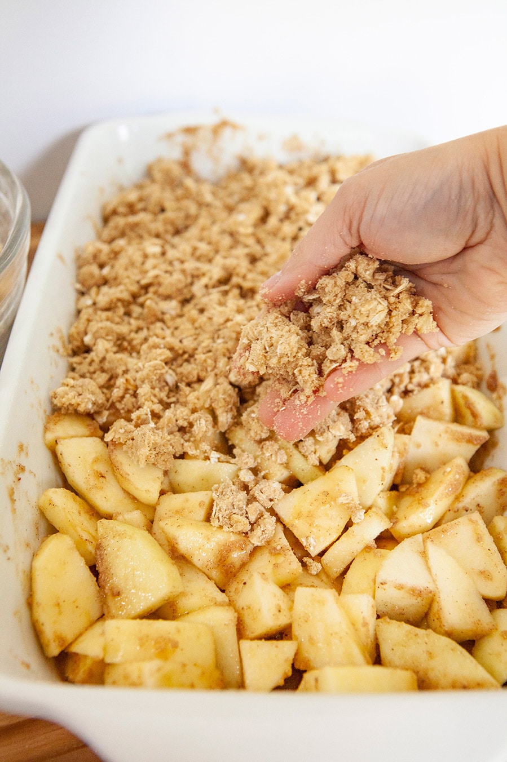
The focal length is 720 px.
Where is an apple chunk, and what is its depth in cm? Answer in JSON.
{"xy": [62, 594], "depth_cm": 25.1}
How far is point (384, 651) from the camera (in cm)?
24.9
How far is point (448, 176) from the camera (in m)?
0.256
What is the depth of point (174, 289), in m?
0.351
